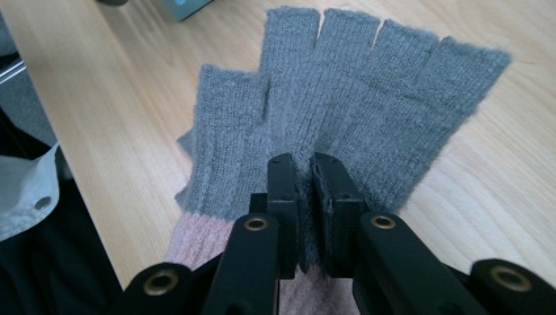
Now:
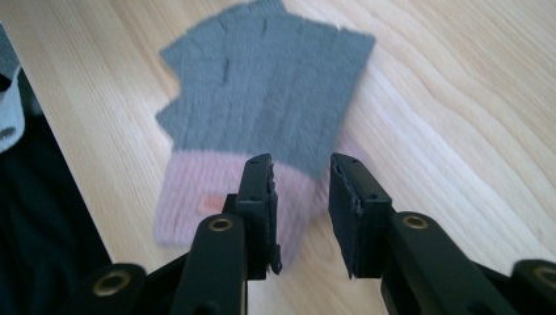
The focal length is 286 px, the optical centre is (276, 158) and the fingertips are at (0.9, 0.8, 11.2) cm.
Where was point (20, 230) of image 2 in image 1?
[57, 294]
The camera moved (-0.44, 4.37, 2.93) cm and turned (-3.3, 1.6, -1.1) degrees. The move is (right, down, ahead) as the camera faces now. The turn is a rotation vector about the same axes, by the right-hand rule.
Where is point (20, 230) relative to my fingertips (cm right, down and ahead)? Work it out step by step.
Match in image 1: (57, 294)
Lens distortion: small
With the camera's turn undone = (57, 294) rotated by (3.3, -1.6, 1.1) degrees = (47, 273)
Shift in y = 273 − 230 = 43 px
Pixels from centre = 273 − 158 = 115 px
Depth = (focal length × move down − pixels from centre × move ahead) / shift = (286 × 4.37 − 115 × 2.93) / 43 = (1249.82 − 336.95) / 43 = 912.87 / 43 = 21.2 cm
Right of the camera ≈ -19.2 cm
Down from the camera ≈ 5.4 cm
Offset = (right, down, depth) − fingertips = (-19.2, 5.4, 21.2) − (0.9, 0.8, 11.2) = (-20.1, 4.6, 10.0) cm
Between the fingers? no
